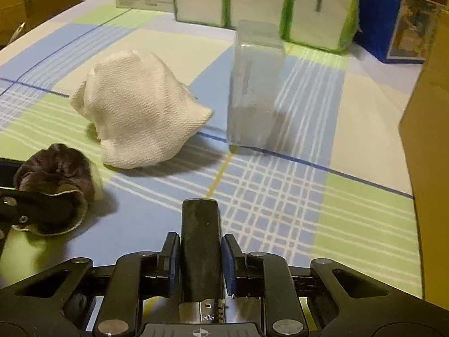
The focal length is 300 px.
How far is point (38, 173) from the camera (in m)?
0.16
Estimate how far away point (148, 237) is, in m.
0.18
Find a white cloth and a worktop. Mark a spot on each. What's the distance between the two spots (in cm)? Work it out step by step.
White cloth: at (137, 109), depth ~ 19.5 cm
Worktop: at (280, 188), depth ~ 20.5 cm
Gap across the image ~ 11.3 cm
Depth gap = 20.5 - 19.5 = 1.0 cm
Total distance = sqrt(gap across the image**2 + depth gap**2) = sqrt(11.3**2 + 1.0**2) = 11.3 cm
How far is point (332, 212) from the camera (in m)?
0.19
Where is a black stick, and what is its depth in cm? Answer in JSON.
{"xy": [199, 245], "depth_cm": 14.0}
